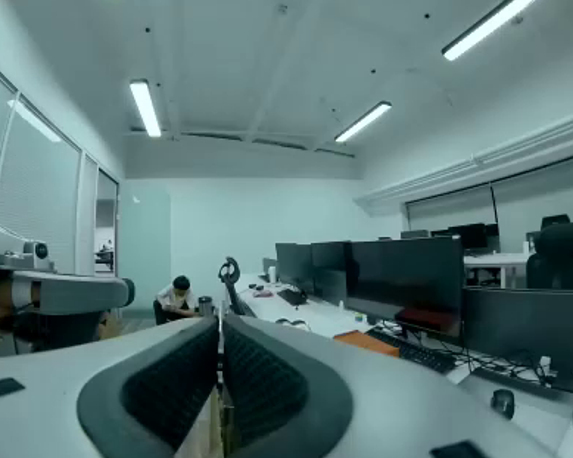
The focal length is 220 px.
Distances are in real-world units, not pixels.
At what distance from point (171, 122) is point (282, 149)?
7.713 ft

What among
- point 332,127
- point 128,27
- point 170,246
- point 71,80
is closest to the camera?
point 71,80

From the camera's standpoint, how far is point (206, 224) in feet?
12.450

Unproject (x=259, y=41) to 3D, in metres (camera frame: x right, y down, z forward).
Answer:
(-0.183, -2.252, 2.177)

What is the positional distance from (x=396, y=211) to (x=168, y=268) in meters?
4.612

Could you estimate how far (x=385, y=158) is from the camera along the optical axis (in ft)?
15.418

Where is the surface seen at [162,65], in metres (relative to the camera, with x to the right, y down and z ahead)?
(-1.466, -2.118, 2.092)

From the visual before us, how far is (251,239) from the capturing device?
13.471 feet

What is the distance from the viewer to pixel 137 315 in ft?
10.291

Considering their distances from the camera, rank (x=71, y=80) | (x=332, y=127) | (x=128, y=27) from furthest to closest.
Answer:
(x=332, y=127)
(x=128, y=27)
(x=71, y=80)

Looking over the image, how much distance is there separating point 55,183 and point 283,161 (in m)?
4.026

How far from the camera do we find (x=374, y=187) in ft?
16.686

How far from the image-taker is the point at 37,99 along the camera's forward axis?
0.893 m

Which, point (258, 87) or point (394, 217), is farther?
point (394, 217)

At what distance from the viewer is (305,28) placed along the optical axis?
1897mm

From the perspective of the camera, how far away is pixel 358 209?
520.7 cm

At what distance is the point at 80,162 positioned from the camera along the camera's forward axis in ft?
5.649

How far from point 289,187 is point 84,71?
3970mm

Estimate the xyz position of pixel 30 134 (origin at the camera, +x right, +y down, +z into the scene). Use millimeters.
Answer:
(-1990, -738, 910)

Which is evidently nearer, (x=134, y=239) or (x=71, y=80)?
(x=71, y=80)

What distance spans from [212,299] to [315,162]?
3.564 metres

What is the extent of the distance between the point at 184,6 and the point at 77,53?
52.27 inches

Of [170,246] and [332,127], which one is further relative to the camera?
[332,127]
